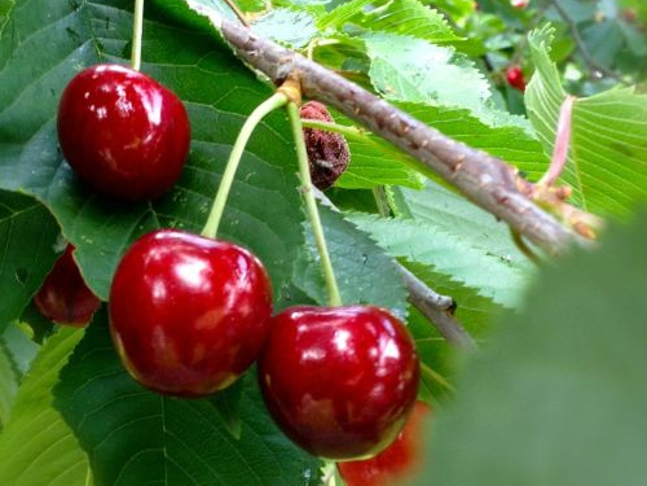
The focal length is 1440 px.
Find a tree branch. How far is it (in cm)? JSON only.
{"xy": [412, 140], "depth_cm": 20.3}
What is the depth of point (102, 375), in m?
0.23
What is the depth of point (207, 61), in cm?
23.8
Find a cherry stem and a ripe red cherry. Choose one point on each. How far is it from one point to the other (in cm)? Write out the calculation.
Cherry stem: pixel (311, 201), depth ≈ 21.9 cm
Ripe red cherry: pixel (189, 311), depth ≈ 18.8 cm
Offset in the image plane ≈ 2.2 cm
Depth offset = 21.9 - 18.8 = 3.1 cm
Straight-line distance = √(offset in the image plane² + depth offset²) = √(2.2² + 3.1²) = 3.8 cm
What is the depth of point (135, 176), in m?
0.21
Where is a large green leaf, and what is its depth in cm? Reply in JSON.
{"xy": [174, 56], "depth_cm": 23.9}
